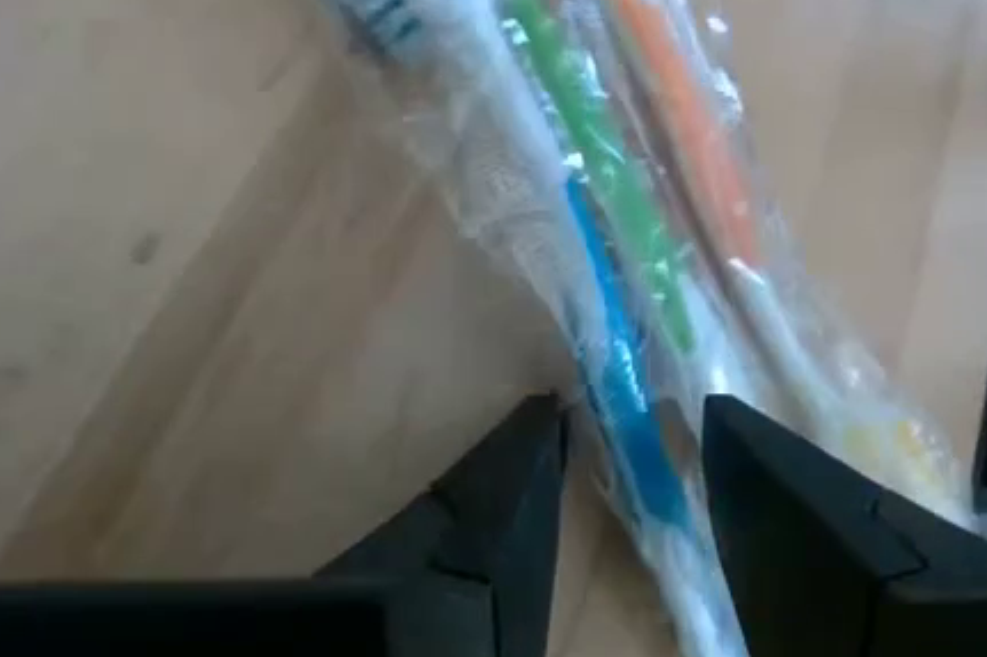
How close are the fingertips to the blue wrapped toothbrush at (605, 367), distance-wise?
0.8 cm
